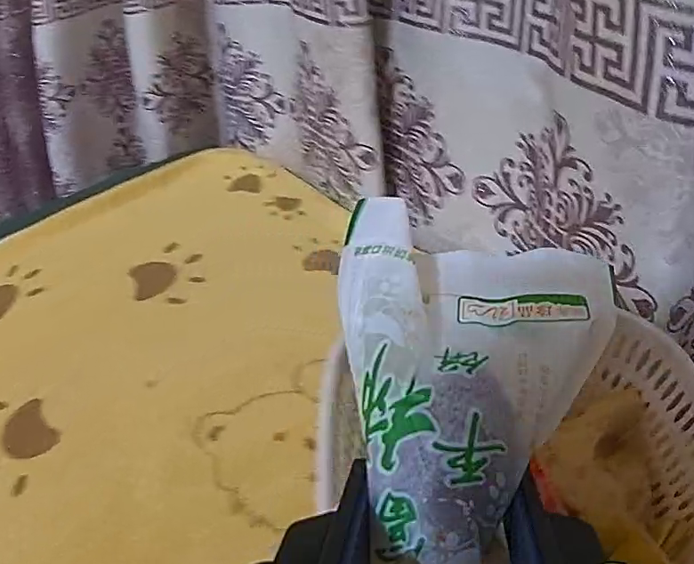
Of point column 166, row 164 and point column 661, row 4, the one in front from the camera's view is point column 661, row 4.
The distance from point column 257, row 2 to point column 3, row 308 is 322 mm.
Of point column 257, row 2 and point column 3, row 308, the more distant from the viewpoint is point column 257, row 2.
